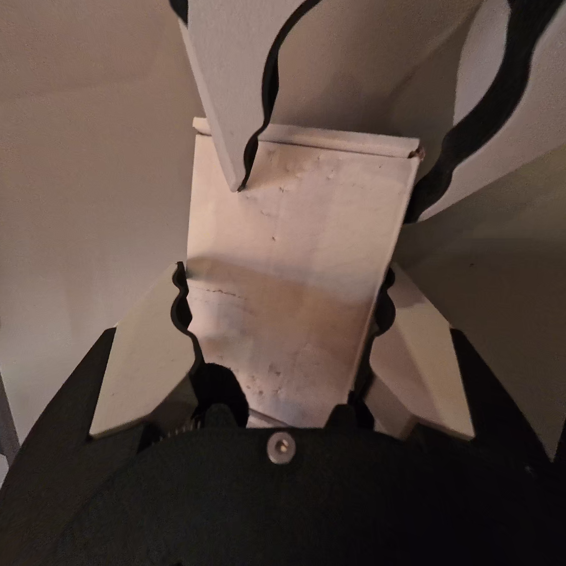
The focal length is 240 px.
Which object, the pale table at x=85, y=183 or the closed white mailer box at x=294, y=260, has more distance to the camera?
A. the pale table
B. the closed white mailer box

A

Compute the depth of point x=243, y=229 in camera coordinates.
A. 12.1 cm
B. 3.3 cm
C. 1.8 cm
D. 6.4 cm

A

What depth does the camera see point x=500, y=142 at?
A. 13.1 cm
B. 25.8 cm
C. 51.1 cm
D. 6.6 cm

D

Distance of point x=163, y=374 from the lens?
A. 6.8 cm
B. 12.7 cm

A

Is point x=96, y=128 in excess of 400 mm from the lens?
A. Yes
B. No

B

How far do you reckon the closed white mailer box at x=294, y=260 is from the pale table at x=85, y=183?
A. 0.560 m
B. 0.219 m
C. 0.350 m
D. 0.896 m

B

